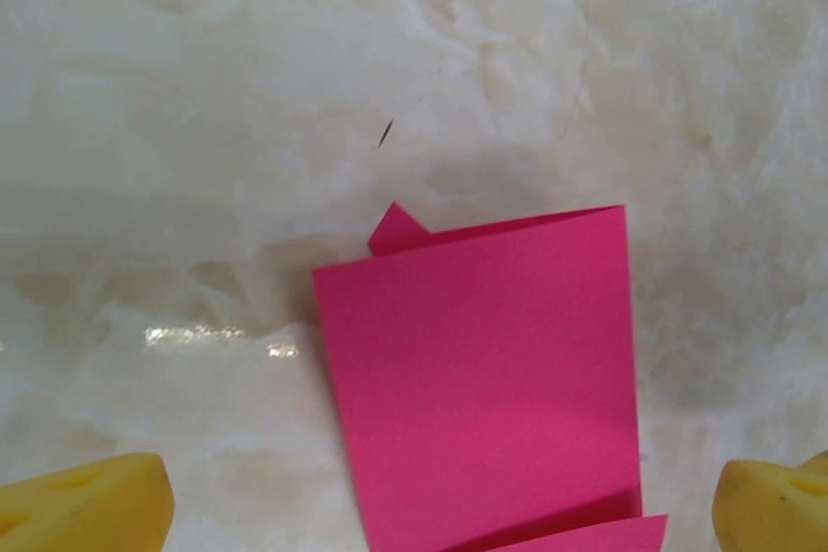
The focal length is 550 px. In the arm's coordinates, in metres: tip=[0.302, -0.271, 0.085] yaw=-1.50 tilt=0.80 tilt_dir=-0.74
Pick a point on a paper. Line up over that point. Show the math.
Paper: pixel (478, 342)
Where the gripper would land: (289, 421)
Gap right in the image ≈ 0.046 m
Gap up in the image ≈ 0.022 m
Image right, in the arm's axes = (cos(yaw), sin(yaw)) = (cos(-1.50), sin(-1.50)) = (0.071, -0.997)
Image up, in the arm's axes = (-sin(yaw), cos(yaw)) = (0.997, 0.071)
Move = gap right × image right + gap up × image up = 0.046 × (0.071, -0.997) + 0.022 × (0.997, 0.071) = (0.025, -0.044) m
Target = tip + move = (0.302, -0.271) + (0.025, -0.044) = (0.327, -0.315) m
Distance to move = √(0.025² + (-0.044)²) = 0.051 m
Lined up already (within 0.02 m)? 0.051 ≥ 0.02, so no
